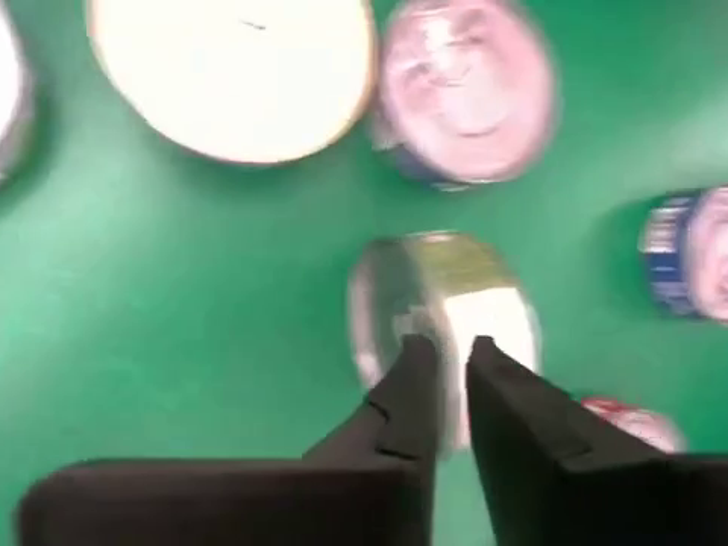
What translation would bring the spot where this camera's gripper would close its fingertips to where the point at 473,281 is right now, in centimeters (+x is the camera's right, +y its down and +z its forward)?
(1.6, -1.8, 4.6)

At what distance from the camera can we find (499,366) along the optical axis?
8.5cm

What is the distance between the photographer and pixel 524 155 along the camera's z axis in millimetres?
211

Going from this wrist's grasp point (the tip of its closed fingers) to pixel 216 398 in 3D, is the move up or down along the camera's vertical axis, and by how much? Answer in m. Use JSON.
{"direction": "down", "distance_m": 0.029}

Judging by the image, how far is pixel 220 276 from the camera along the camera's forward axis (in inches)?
7.80

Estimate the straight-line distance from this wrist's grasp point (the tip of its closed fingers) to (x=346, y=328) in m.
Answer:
0.110

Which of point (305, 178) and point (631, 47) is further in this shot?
point (631, 47)

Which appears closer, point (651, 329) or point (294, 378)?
point (294, 378)

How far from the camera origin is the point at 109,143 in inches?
7.32

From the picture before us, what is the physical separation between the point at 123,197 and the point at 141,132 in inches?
1.00

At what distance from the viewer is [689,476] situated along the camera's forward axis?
33 mm

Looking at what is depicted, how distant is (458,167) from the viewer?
199mm

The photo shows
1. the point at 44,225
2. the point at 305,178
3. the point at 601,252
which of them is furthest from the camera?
the point at 601,252

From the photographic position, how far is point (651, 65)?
28.8 cm

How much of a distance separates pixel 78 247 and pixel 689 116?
346 mm

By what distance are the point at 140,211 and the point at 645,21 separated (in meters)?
0.302

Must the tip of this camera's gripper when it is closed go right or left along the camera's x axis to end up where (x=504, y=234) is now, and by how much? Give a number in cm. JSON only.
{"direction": "right", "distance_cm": 5.4}

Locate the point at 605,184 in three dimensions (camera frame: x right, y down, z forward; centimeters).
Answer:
(14.0, -5.2, 27.4)

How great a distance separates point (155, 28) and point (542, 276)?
20.4cm

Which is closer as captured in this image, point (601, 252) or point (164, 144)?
point (164, 144)

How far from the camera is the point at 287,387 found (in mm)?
206

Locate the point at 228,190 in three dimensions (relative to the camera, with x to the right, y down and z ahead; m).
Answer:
(-0.054, -0.033, 0.201)

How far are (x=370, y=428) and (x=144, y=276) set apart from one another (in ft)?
0.498

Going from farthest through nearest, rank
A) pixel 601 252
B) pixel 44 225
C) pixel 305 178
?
pixel 601 252
pixel 305 178
pixel 44 225

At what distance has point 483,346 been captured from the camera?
97mm

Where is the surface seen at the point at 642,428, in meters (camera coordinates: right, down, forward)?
(0.150, 0.084, 0.251)

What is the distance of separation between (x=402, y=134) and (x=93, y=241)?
0.122 meters
